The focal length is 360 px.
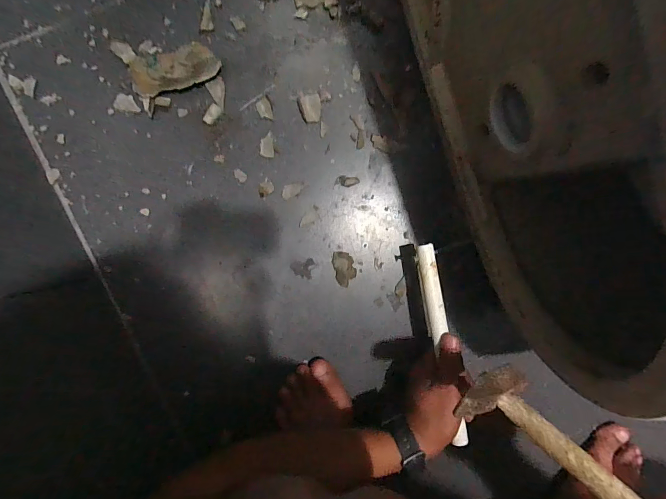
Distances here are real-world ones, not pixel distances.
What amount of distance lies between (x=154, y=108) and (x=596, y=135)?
17.21 inches

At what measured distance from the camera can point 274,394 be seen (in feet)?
1.495

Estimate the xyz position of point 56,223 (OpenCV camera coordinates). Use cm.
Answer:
(-30.9, -3.0, 40.2)

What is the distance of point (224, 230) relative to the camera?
447 millimetres

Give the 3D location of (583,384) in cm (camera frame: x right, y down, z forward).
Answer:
(22.4, 12.1, 32.1)

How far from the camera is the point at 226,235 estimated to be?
44.8 centimetres

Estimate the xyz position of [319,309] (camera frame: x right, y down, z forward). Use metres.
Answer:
(-0.018, 0.078, 0.468)

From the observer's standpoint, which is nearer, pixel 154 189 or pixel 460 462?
pixel 154 189

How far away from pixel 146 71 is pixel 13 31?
153 mm

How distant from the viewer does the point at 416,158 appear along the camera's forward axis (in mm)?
461

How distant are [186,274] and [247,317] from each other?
91mm

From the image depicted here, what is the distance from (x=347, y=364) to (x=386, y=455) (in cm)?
12.6

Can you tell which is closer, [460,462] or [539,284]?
[539,284]

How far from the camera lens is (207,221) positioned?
1.458 ft

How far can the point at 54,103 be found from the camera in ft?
1.357

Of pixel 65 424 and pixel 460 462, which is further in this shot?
pixel 460 462

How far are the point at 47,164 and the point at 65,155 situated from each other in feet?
0.072

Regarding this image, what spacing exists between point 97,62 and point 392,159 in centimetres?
36.6

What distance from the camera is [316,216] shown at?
0.455m

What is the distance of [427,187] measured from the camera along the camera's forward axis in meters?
0.467

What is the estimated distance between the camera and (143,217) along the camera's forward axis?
436mm
